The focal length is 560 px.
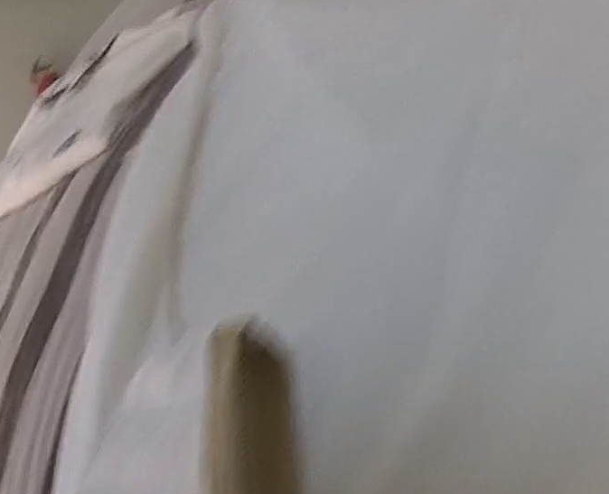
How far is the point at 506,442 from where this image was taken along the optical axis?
0.14 meters

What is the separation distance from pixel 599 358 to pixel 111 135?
43.1 cm

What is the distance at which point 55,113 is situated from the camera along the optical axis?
60.8 centimetres

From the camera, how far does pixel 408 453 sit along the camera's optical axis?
155 millimetres

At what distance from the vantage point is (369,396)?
0.17 metres

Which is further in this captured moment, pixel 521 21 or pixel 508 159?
pixel 521 21

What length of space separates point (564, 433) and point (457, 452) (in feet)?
0.10

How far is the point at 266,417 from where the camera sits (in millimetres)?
173

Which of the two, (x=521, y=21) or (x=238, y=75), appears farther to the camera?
(x=238, y=75)

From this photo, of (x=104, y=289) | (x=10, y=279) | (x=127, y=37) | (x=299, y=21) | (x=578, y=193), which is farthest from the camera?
(x=127, y=37)

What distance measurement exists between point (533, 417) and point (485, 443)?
16mm

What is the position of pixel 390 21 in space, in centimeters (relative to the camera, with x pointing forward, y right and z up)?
(32.4, 4.5, 14.2)

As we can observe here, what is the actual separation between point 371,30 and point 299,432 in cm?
24.9

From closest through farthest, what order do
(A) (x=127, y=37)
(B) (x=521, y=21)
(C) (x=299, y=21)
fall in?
(B) (x=521, y=21)
(C) (x=299, y=21)
(A) (x=127, y=37)

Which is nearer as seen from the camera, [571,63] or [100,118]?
[571,63]

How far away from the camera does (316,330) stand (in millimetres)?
204

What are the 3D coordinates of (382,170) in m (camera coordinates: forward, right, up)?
(0.239, 0.032, 0.034)

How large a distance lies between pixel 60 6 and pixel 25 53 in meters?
0.28

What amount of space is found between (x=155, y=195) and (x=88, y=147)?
165 millimetres

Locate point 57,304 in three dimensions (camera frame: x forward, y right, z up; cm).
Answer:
(36.8, -17.4, -2.9)

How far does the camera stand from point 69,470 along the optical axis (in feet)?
0.82

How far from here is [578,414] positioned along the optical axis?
0.13 m

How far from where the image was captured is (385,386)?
174 mm
